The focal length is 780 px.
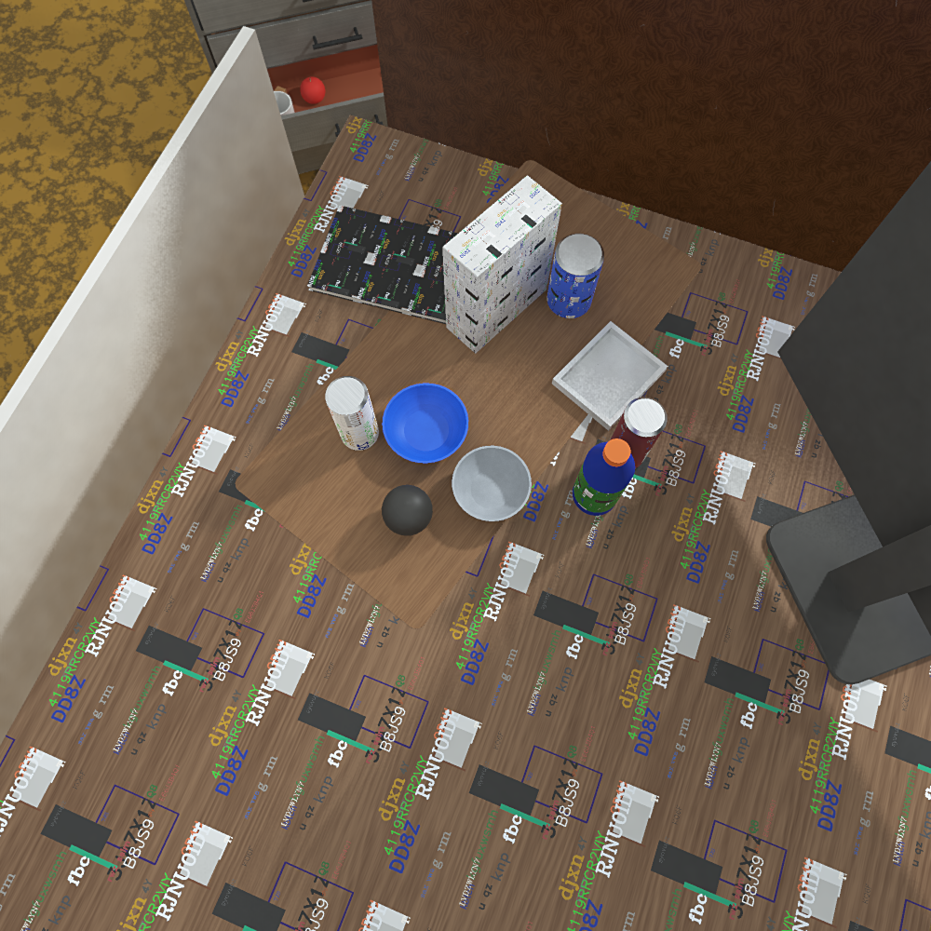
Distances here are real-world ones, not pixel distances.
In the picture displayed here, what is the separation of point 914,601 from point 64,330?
3.626ft

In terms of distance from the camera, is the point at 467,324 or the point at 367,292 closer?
the point at 467,324

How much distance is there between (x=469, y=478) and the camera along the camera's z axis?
3.495 ft

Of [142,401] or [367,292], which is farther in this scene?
[142,401]

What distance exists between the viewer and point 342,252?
1178 millimetres

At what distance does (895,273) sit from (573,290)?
415 millimetres

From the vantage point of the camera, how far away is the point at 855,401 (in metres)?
0.89

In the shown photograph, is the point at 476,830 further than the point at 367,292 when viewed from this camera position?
No

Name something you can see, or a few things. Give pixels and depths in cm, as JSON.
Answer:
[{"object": "ball", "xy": [407, 510], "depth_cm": 99.0}, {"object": "bowl", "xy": [425, 423], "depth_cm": 109.6}]

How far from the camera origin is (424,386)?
1.09 metres

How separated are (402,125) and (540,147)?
27.4cm

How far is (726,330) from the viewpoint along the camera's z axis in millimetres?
1149

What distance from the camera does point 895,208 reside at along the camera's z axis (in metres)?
0.74

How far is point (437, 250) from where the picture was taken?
1179mm

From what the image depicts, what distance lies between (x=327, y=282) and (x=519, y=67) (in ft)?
1.54

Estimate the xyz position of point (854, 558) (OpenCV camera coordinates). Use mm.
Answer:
(509, 121, 1027)

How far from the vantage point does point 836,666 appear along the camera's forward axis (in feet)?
3.22

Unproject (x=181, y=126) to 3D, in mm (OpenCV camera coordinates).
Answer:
(-414, -494, 1142)
